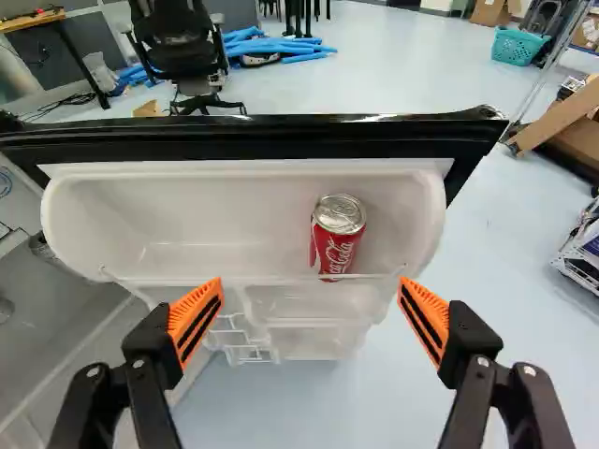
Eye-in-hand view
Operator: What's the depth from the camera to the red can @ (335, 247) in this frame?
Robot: The camera is 219 millimeters from the red can @ (335, 247).
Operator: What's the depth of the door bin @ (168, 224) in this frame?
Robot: The camera is 283 millimeters from the door bin @ (168, 224).
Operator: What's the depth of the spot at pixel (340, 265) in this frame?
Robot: The camera is 246 millimeters from the spot at pixel (340, 265).
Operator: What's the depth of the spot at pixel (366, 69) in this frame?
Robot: The camera is 2599 millimeters from the spot at pixel (366, 69).
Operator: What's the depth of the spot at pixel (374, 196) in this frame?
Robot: The camera is 245 millimeters from the spot at pixel (374, 196).
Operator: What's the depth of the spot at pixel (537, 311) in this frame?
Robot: The camera is 888 millimeters from the spot at pixel (537, 311).
